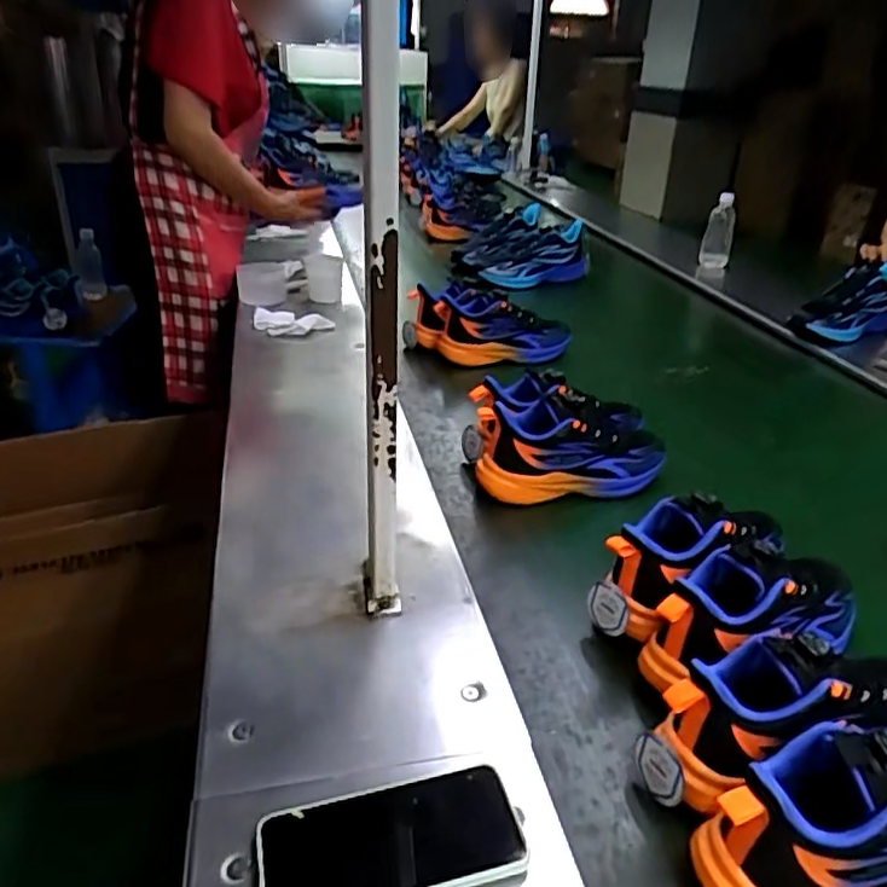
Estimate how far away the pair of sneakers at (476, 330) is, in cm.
124.0
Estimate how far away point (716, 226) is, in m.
1.714
